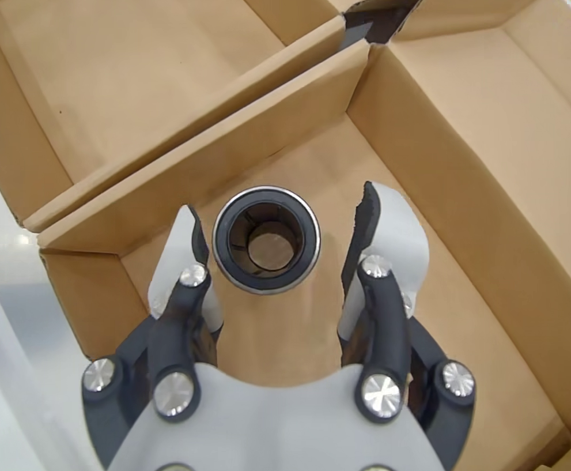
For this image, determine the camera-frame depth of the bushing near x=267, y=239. 19.9 cm
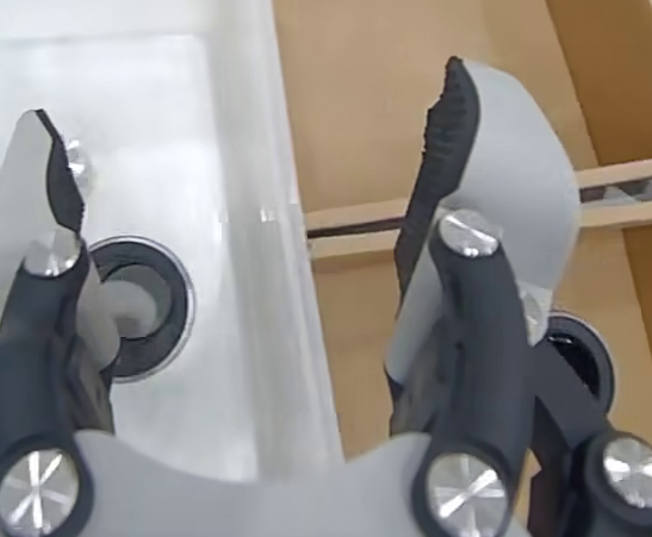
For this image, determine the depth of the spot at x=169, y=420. 28.9 cm
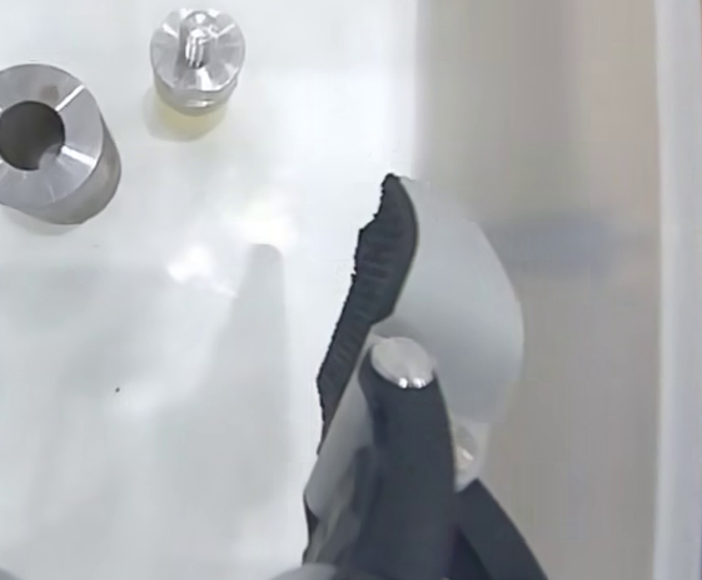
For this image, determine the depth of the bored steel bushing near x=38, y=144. 14.2 cm
